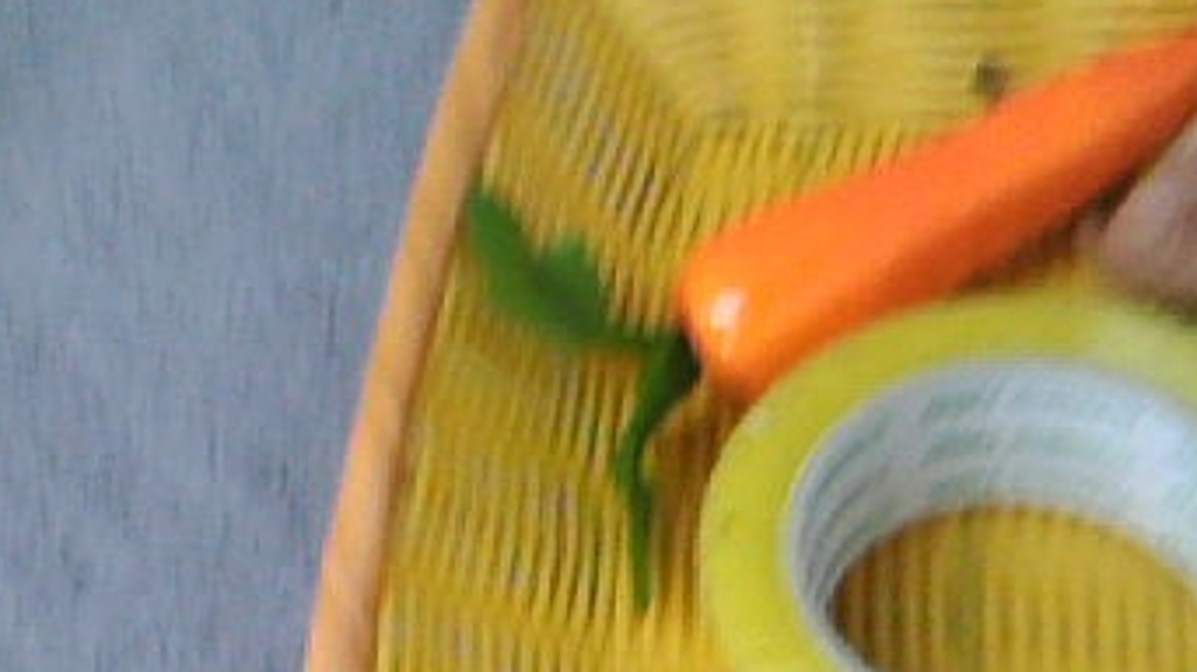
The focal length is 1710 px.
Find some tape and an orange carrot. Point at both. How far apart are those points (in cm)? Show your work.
Tape: pixel (1093, 407), depth ≈ 31.9 cm
Orange carrot: pixel (869, 246), depth ≈ 36.6 cm
Gap across the image ≈ 4.6 cm
Depth gap = 36.6 - 31.9 = 4.7 cm
Total distance = √(gap across the image² + depth gap²) = √(4.6² + 4.7²) = 6.6 cm
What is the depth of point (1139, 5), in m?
0.388
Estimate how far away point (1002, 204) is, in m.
0.367
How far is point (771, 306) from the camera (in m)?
0.365
